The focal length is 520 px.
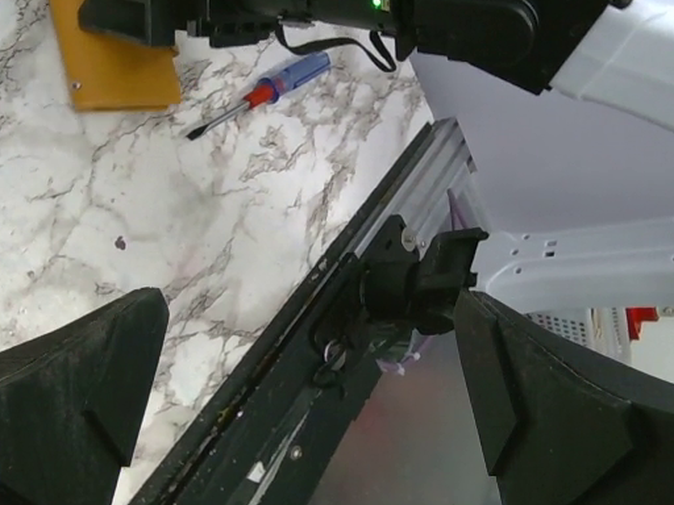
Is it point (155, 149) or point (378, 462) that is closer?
point (155, 149)

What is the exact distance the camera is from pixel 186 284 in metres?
0.395

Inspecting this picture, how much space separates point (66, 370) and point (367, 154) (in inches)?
20.18

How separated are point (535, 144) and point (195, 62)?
47.7 centimetres

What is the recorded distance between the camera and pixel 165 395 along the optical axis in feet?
1.241

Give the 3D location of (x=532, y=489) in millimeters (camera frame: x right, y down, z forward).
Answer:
(37, 45, 98)

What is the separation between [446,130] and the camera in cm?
71.7

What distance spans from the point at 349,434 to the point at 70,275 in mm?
322

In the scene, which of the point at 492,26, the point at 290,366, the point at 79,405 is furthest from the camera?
the point at 290,366

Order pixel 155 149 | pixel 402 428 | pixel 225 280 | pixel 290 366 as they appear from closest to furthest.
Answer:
pixel 155 149
pixel 225 280
pixel 290 366
pixel 402 428

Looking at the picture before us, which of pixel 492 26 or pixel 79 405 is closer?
pixel 79 405

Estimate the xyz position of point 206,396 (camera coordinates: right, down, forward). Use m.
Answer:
(-0.103, 0.113, 0.405)

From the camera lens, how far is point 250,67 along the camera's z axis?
0.453 meters

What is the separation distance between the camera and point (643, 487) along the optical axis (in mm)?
63

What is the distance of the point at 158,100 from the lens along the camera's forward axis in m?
0.365

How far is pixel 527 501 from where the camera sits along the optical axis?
0.329ft

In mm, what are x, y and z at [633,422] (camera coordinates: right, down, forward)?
(37, 21, 65)

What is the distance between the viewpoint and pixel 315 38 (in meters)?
0.522

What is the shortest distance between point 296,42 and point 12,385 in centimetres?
47.9

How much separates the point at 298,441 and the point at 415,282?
0.182 meters

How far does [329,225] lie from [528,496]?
436 mm

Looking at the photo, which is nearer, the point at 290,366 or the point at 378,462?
the point at 290,366

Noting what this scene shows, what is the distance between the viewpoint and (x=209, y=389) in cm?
40.9
